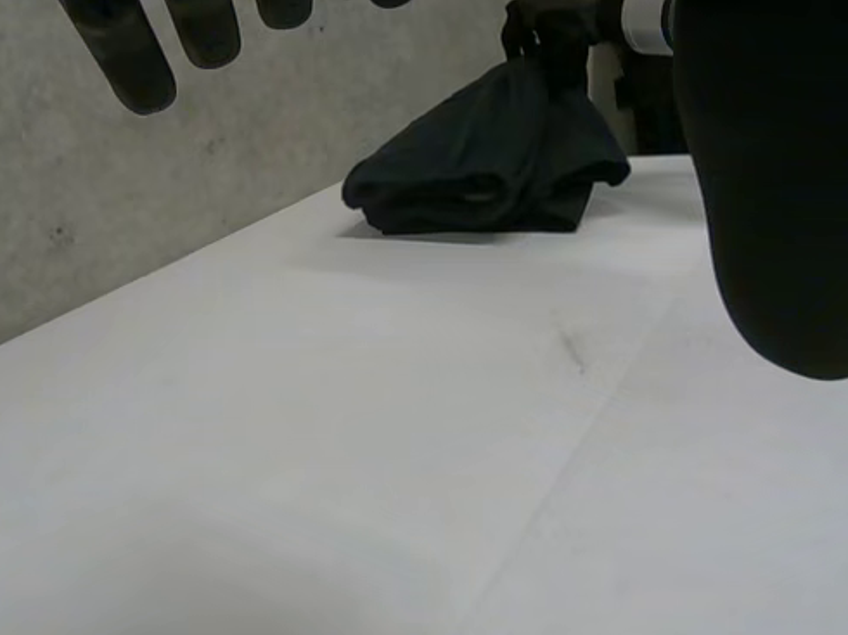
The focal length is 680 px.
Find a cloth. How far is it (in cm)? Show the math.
Location: (507, 158)
Opposite edges: (407, 233), (594, 108)
Apparent size = √((594 − 407)² + (233 − 108)²) = 225 px
Actual size ≈ 20.6 cm
Depth = focal length × actual size ÷ apparent size = 680 × 20.6 ÷ 225 = 62.3 cm
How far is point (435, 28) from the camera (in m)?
1.137
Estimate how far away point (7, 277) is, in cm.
62.0
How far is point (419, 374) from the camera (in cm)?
40.0
